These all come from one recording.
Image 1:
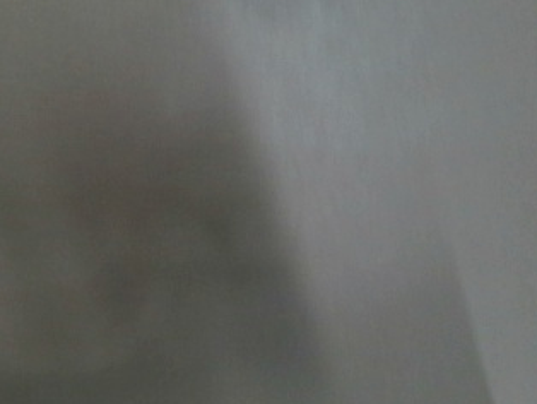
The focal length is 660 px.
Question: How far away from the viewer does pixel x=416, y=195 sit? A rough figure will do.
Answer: Roughly 29 centimetres.

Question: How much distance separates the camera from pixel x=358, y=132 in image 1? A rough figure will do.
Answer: Pixel x=358, y=132 in image 1 sits about 28 centimetres away.

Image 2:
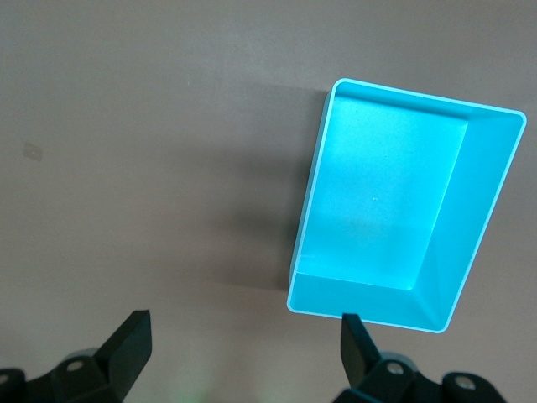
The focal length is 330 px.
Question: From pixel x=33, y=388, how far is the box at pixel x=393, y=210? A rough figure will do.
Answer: That's roughly 51 centimetres.

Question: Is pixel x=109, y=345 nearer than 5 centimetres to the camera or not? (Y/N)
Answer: N

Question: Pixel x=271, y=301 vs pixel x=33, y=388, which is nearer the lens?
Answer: Pixel x=33, y=388 is the nearer one.

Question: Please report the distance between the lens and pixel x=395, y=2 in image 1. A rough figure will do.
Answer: About 27 centimetres.

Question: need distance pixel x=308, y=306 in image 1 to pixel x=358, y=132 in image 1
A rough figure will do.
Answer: They're about 8 centimetres apart.

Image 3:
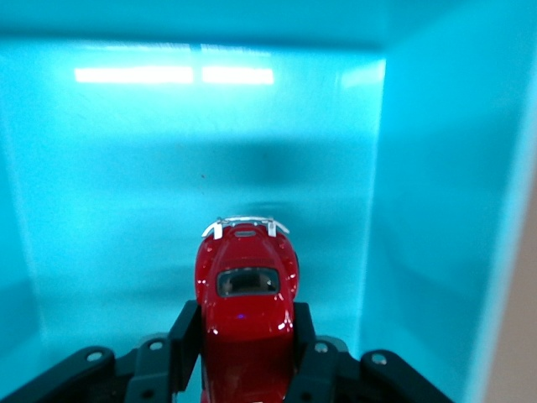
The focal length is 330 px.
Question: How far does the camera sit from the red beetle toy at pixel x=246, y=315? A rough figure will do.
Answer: Roughly 12 centimetres from the viewpoint.

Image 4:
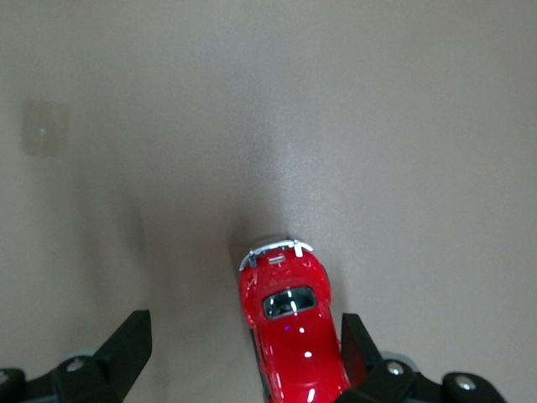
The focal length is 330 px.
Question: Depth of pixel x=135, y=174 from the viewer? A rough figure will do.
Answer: It's about 17 centimetres away.

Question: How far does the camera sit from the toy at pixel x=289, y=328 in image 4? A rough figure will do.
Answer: Estimated at 15 centimetres.

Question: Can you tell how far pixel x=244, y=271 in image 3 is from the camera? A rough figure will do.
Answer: About 13 centimetres from the camera.

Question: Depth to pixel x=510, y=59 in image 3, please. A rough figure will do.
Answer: Its depth is about 12 centimetres.

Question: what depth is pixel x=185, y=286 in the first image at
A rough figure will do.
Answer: Estimated at 29 centimetres.

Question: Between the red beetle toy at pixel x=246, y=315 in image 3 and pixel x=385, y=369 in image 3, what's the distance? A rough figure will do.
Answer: I get 5 centimetres.

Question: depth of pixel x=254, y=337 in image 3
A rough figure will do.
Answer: The depth is 12 centimetres.

